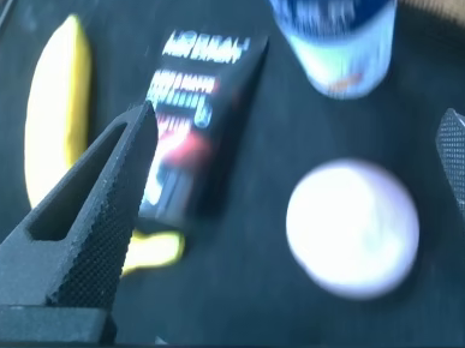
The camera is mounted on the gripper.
Prompt: In the real world, how wide is the ball near <352, 228>?
Response: Around 6.7 cm, I'd say.

